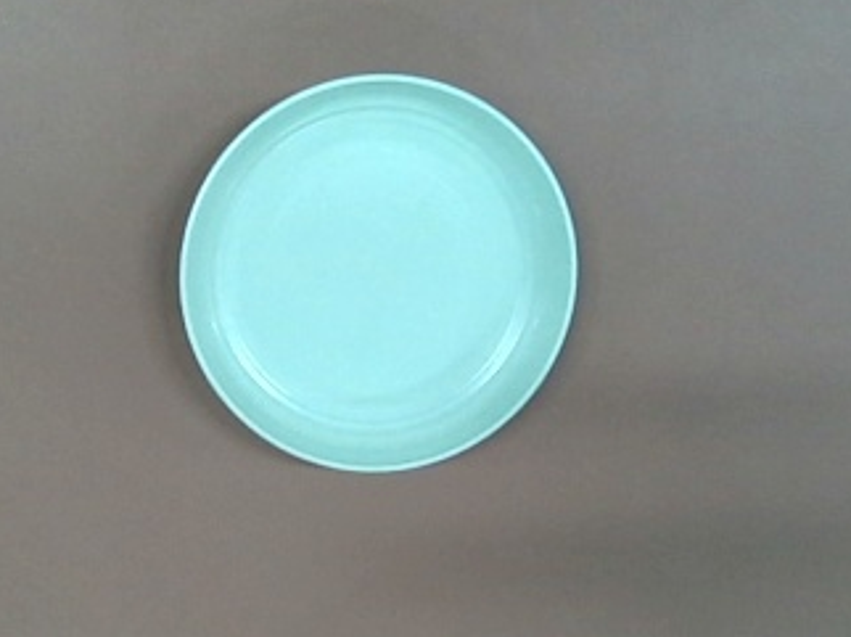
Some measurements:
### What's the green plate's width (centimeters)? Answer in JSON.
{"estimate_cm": 19.9}

